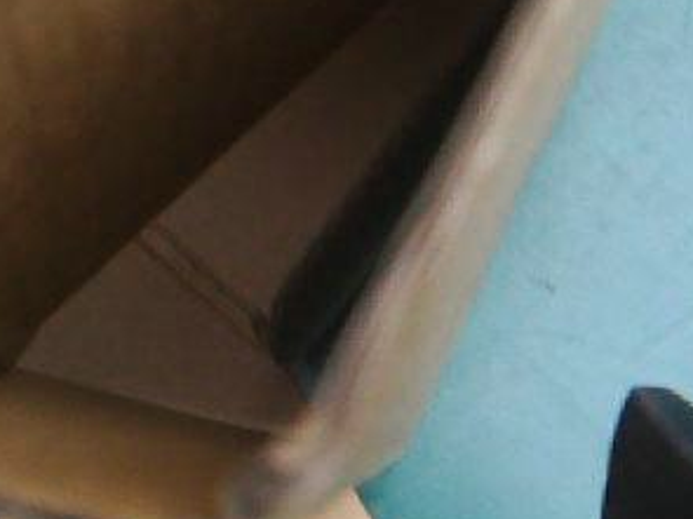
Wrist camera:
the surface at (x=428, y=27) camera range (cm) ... 24.1
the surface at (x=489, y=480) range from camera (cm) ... 22.3
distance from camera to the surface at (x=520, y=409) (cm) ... 22.6
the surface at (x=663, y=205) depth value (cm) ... 23.5
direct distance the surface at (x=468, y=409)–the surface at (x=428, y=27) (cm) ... 7.9
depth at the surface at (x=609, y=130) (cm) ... 23.8
